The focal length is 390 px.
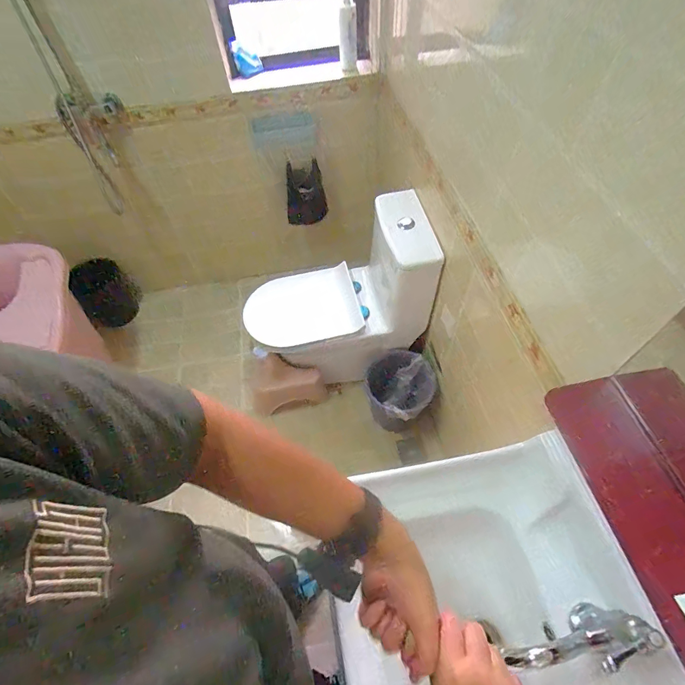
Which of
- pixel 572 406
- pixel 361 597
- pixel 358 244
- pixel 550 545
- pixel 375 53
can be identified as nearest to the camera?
pixel 361 597

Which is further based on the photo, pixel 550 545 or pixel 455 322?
pixel 455 322

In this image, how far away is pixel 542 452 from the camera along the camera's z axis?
71.0 cm

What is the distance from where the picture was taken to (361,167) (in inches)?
51.43

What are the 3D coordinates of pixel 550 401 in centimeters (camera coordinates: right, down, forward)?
(30.9, 8.8, 57.2)

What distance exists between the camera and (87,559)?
0.687 feet

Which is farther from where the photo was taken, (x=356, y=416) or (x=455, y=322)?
(x=356, y=416)

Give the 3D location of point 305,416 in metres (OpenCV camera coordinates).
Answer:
(-0.157, 0.313, 1.628)

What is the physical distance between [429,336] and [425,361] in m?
0.098

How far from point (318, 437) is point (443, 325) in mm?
683

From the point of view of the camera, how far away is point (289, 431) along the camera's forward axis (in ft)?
5.259

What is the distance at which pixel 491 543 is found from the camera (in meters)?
0.730

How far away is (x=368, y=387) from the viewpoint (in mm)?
1560

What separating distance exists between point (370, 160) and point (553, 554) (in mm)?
1149

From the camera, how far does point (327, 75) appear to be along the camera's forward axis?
4.566 ft

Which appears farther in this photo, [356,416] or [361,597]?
[356,416]

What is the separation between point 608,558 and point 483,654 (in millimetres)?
383

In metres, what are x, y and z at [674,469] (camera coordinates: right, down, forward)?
(0.432, 0.165, 0.501)

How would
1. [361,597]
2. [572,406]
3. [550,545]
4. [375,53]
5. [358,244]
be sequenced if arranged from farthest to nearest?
[358,244]
[375,53]
[550,545]
[572,406]
[361,597]

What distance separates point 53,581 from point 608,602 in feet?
2.566

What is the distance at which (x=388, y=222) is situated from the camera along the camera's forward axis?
1.274 m

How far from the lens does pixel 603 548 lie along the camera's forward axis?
65.1 centimetres

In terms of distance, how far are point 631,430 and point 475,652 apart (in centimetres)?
35.5
